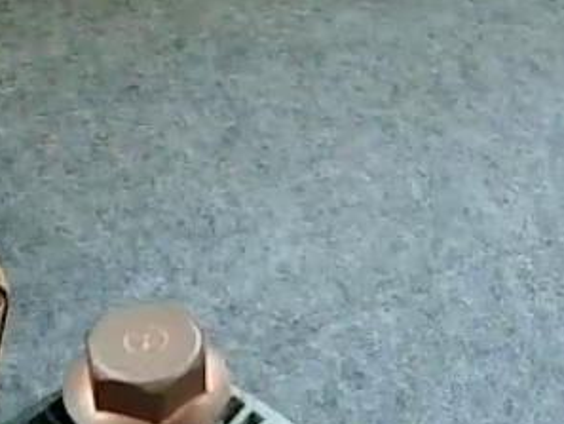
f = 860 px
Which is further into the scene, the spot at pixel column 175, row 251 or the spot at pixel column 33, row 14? the spot at pixel column 33, row 14
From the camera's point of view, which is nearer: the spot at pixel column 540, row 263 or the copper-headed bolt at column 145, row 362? the copper-headed bolt at column 145, row 362
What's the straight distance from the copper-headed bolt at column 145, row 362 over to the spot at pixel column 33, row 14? 31.1 cm
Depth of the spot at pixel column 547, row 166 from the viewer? 44.5 cm
